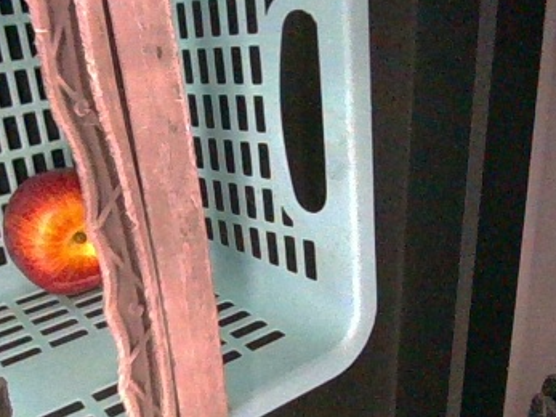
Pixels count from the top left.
**Question:** how far between point x=213, y=172 and point x=189, y=242
[metres] A rough figure will do.
**Answer:** 0.28 metres

**Question:** Tell me the distance from the viewpoint to point x=452, y=124. [metres] A rough figure will do.
**Answer:** 0.64 metres

**Question:** Which sits further from the lens, point x=189, y=242 or point x=337, y=233?
**Answer:** point x=337, y=233

**Question:** depth check: point x=322, y=342 beyond point x=213, y=172? Answer yes or no.
**Answer:** no

**Question:** Which is the closer of the two, point x=247, y=355 or point x=117, y=307?
**Answer:** point x=117, y=307

**Question:** What's the as-the-crow-flies distance from point x=452, y=124 to point x=247, y=355, in metres? A rough figure will do.
**Answer:** 0.37 metres

